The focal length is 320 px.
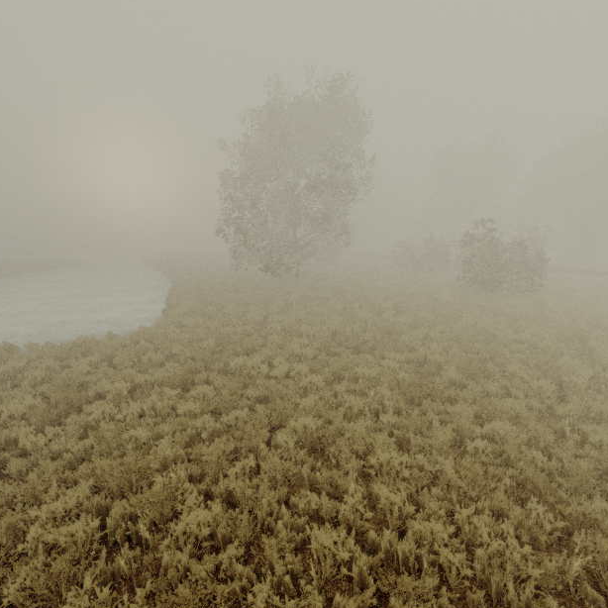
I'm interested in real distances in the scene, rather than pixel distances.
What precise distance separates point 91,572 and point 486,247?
845 inches

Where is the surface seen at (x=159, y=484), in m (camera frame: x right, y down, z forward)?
(-2.32, 2.91, 5.10)

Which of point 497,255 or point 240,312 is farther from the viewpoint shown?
point 497,255

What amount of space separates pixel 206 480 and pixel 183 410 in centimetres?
231

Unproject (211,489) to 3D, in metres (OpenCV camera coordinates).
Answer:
(-1.55, 3.12, 5.32)

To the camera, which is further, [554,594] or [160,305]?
[160,305]

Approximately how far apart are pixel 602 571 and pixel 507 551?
4.05 feet

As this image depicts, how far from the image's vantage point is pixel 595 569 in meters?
4.11

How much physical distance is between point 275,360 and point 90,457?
197 inches

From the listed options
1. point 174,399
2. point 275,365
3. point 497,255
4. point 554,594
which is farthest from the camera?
point 497,255

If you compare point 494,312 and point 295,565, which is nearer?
point 295,565

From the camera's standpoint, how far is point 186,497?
17.3 feet

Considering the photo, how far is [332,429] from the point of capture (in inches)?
251

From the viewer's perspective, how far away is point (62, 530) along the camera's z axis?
4.13 metres

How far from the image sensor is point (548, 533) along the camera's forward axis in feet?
14.8

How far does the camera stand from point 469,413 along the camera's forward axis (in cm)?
677

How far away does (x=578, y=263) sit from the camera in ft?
112

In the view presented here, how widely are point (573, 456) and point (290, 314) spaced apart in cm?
1188

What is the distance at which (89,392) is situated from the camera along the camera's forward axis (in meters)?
8.29

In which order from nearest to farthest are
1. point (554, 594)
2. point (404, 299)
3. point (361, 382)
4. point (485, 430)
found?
point (554, 594) < point (485, 430) < point (361, 382) < point (404, 299)

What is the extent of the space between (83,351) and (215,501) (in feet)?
30.1
